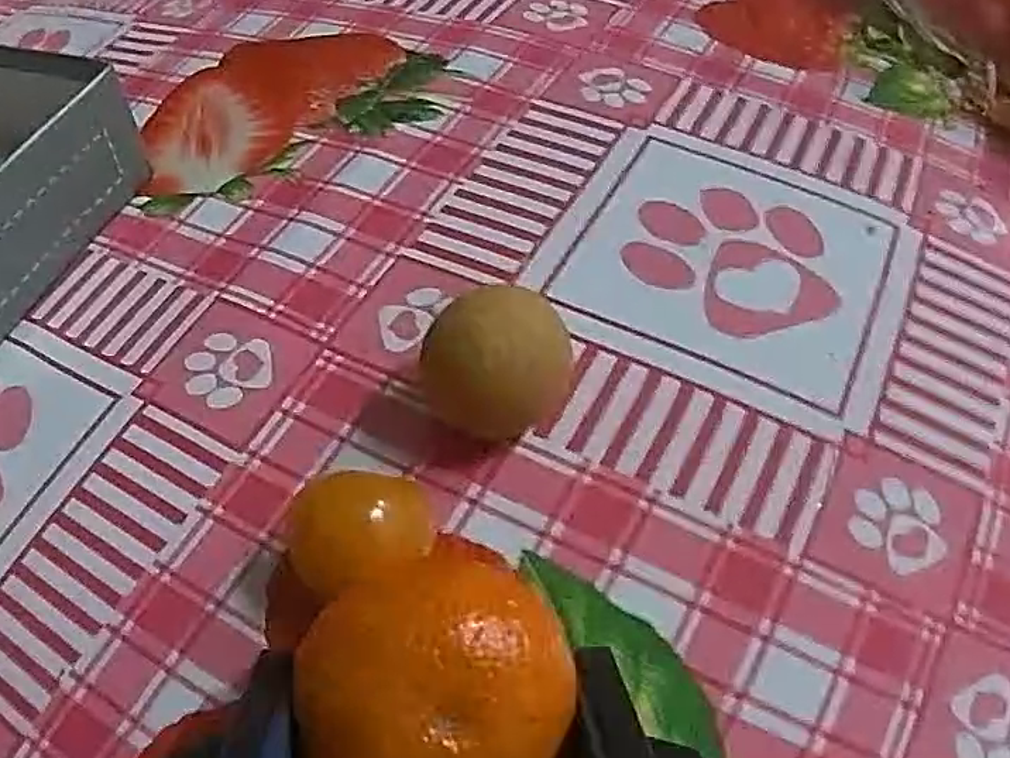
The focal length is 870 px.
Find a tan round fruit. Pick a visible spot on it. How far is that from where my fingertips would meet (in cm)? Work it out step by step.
Where the fingertips would meet: at (435, 699), depth ≈ 12.9 cm
Tan round fruit: at (494, 357), depth ≈ 14.1 cm
Forward = object depth - fingertip depth = 14.1 - 12.9 = 1.2 cm
Right of the fingertips ≈ 1.0 cm
Down from the fingertips ≈ -5.3 cm
Total distance = √(forward² + right² + down²) = √(1.2² + 1.0² + (-5.3)²) = 5.5 cm
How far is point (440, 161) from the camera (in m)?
0.20
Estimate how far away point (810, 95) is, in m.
0.20
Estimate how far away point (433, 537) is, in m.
0.14
